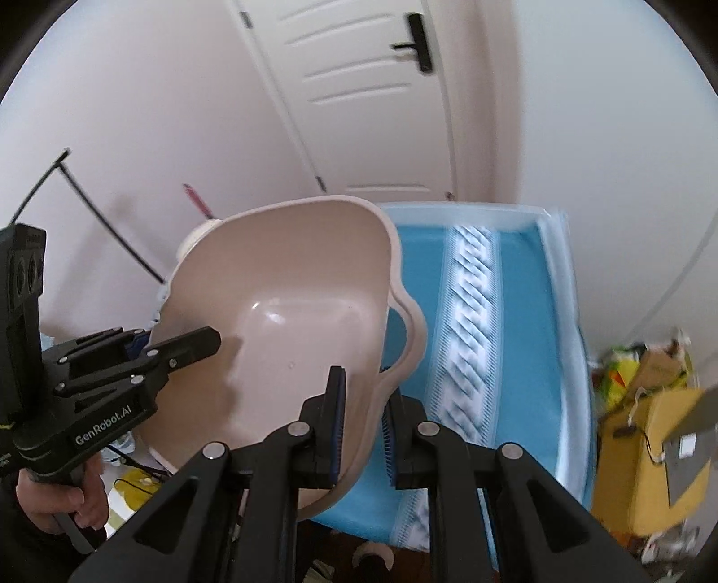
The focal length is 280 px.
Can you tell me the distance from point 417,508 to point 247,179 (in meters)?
1.180

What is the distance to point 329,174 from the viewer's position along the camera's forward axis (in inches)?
52.31

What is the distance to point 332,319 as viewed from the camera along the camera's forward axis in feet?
0.574

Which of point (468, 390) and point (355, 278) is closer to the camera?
point (355, 278)

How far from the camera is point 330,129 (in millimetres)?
1115

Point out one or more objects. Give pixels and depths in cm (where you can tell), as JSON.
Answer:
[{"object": "yellow box", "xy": [642, 449]}, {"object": "basin", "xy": [292, 277], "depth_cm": 17.5}, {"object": "cloth", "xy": [467, 341], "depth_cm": 24.3}]

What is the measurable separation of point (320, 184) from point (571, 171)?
1285mm

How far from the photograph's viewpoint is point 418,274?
0.317m

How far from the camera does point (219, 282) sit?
0.561 feet

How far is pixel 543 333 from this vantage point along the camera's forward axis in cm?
22.3

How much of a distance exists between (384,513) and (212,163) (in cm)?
110.1

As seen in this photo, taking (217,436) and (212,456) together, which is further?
(217,436)

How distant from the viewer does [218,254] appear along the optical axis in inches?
6.34

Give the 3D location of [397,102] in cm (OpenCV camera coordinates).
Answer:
(16.9, -78.5, 91.3)

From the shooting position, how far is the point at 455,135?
0.947 metres

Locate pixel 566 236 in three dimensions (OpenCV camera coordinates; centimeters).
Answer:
(22.1, -6.2, 22.3)

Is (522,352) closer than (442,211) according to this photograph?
Yes

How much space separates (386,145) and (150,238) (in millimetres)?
1024
